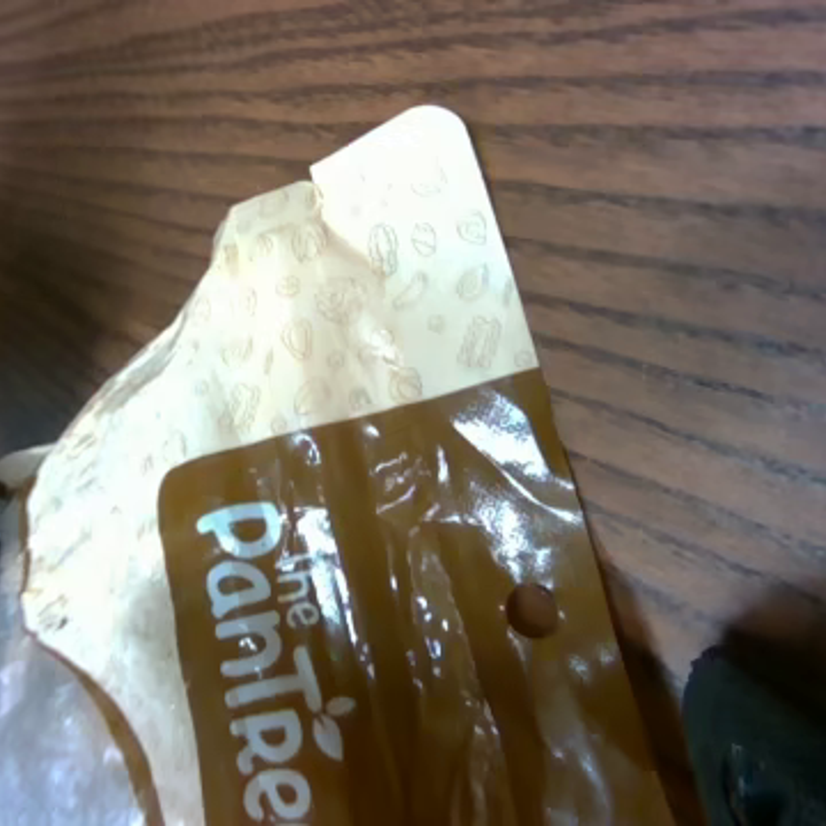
Measured at the fingertips, my distance to the packet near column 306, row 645 is 2.5 cm.
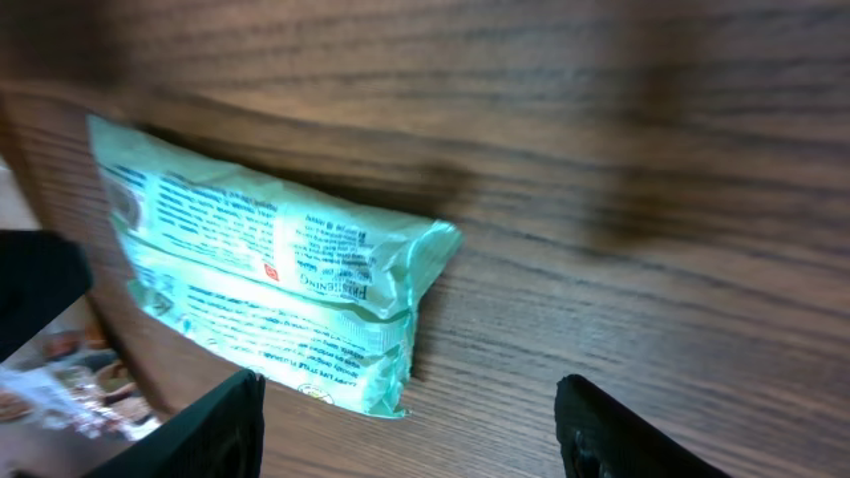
Measured at the fingertips, my distance to the green packet is 5.2 cm.
